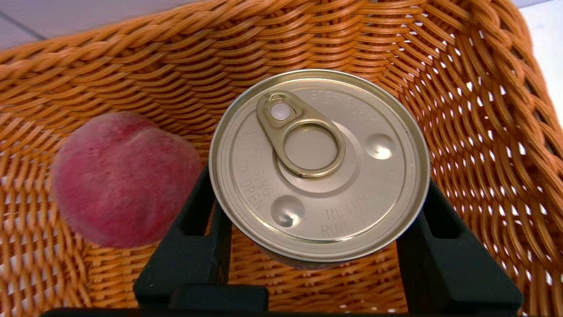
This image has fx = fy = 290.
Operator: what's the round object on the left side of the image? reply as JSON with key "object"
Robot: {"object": "peach"}
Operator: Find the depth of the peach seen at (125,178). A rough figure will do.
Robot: 133 millimetres
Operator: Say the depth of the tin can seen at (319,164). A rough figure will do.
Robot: 86 millimetres
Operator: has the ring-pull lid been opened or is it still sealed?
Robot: The lid is still sealed.
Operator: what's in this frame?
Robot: A gripper holds a ring-pull can above a woven wicker basket with a reddish peach in it.
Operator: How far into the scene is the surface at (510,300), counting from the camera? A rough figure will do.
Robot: 66 millimetres
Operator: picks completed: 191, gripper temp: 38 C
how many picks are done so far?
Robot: 191 picks
